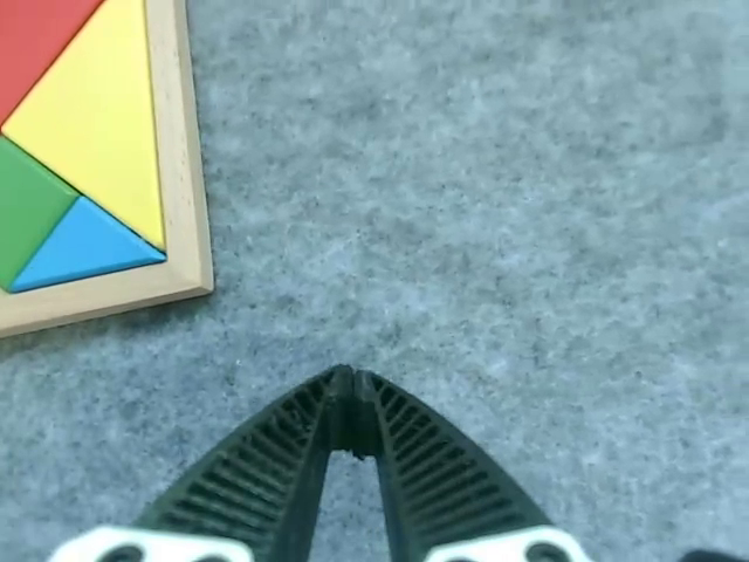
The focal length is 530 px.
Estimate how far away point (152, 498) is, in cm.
14.2
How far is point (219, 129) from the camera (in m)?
0.162
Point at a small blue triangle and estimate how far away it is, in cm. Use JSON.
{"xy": [89, 245], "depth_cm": 14.9}
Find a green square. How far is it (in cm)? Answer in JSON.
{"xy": [35, 198], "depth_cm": 15.4}
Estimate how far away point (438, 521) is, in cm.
8.2
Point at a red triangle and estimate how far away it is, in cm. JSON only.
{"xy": [38, 28], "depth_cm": 16.6}
